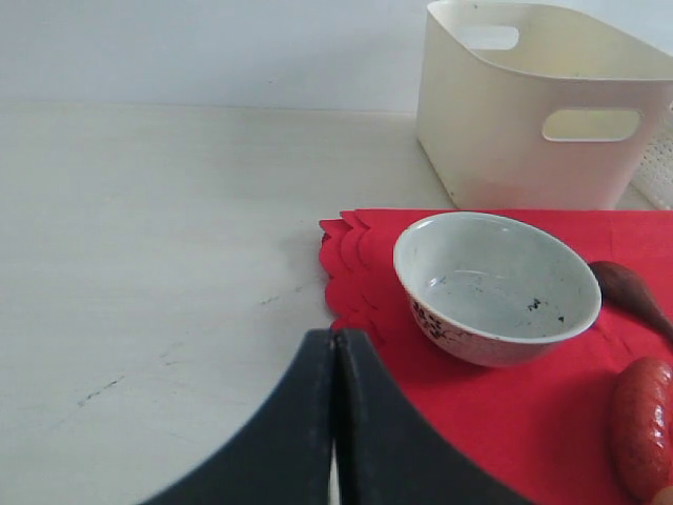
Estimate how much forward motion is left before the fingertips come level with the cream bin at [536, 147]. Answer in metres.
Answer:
0.306 m
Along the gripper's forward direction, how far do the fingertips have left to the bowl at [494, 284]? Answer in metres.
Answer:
0.234 m
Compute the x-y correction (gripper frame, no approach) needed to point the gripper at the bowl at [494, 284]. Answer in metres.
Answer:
right by 0.113 m / down by 0.096 m
